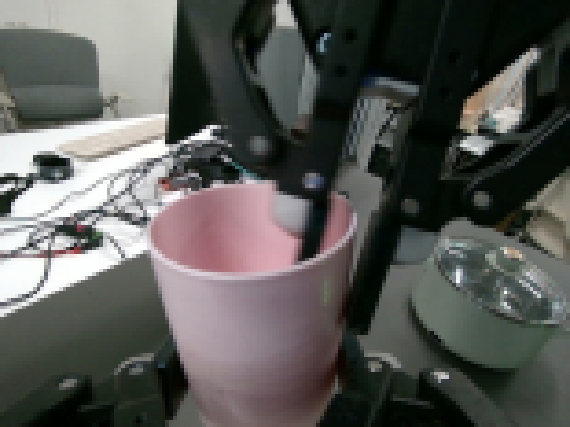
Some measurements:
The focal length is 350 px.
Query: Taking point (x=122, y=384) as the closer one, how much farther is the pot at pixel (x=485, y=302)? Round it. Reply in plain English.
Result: About 46 centimetres further away.
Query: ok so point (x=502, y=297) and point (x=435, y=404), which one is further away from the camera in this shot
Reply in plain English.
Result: Point (x=502, y=297), I'd say.
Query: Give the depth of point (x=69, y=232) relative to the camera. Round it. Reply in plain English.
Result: The depth is 71 centimetres.
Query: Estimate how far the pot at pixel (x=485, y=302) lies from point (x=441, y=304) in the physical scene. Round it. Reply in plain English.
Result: Roughly 8 centimetres in a straight line.
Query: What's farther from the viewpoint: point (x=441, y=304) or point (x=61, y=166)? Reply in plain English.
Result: Point (x=61, y=166) is the more distant one.
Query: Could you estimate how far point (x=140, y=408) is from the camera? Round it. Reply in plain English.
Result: About 9 centimetres from the camera.
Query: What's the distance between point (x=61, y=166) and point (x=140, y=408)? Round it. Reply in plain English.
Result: About 96 centimetres, straight-line.
